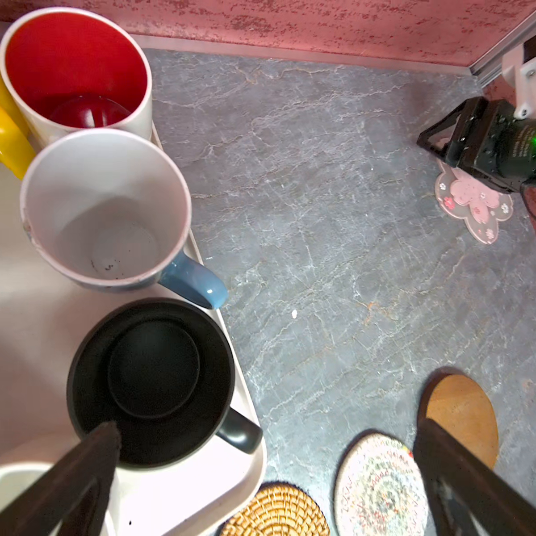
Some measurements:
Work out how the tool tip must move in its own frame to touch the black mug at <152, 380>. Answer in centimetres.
left 8.8, down 9.4 and forward 11.4
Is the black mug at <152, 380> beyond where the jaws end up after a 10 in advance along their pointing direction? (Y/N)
N.
